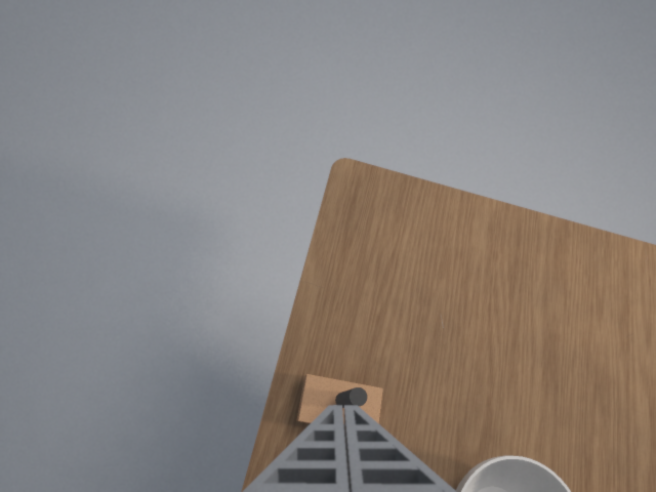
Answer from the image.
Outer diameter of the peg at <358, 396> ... 0.012m
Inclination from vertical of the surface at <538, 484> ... 32°
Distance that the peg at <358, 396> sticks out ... 0.067m
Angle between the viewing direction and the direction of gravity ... 22°
